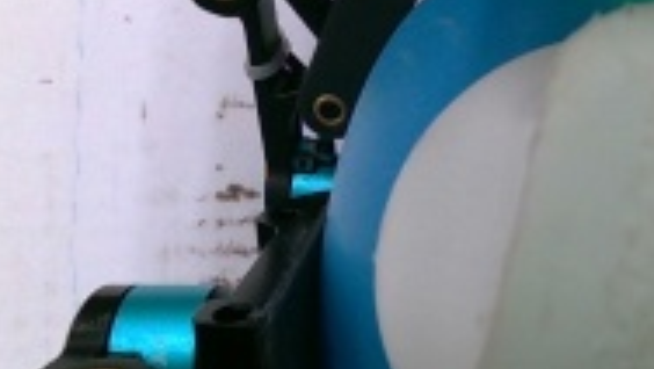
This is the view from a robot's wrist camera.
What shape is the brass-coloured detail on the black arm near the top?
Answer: A small round ring
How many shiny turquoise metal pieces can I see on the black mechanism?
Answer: There are two shiny turquoise pieces.
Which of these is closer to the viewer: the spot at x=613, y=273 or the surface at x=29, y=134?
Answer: the spot at x=613, y=273
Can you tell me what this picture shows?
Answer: It shows a close-up of black mechanical parts with turquoise metal pieces beside a curved blue and white object, against a pale surface with brown marks.
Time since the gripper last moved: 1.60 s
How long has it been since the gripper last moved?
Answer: It has been 1.60 s since the gripper last moved.
